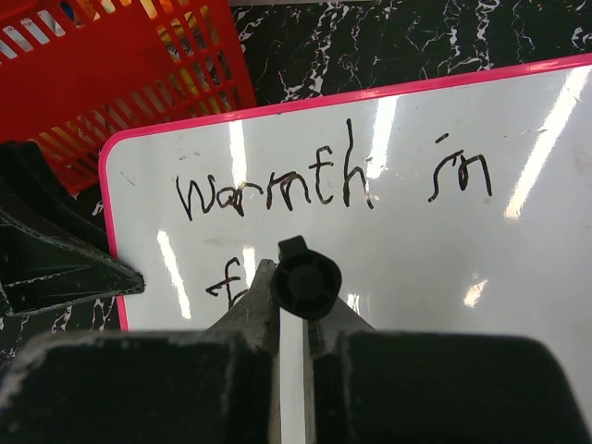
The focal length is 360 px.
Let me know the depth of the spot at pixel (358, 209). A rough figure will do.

21 centimetres from the camera.

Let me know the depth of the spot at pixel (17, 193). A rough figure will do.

24 centimetres from the camera.

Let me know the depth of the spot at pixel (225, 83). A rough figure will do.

42 centimetres from the camera.

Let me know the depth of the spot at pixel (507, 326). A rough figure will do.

19 centimetres from the camera.

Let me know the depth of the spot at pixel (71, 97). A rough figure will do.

36 centimetres from the camera.

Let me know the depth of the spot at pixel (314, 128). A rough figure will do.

21 centimetres from the camera.

